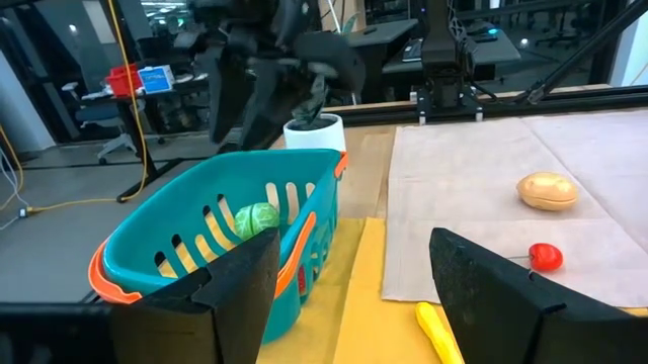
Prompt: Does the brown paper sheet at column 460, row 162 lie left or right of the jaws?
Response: right

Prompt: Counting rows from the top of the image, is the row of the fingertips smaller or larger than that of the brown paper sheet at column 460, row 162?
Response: larger

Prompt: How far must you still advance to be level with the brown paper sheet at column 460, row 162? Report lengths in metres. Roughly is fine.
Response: 0.38 m

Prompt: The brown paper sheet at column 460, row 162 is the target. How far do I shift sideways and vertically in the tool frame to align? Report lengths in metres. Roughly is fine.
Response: right: 0.19 m, down: 0.08 m

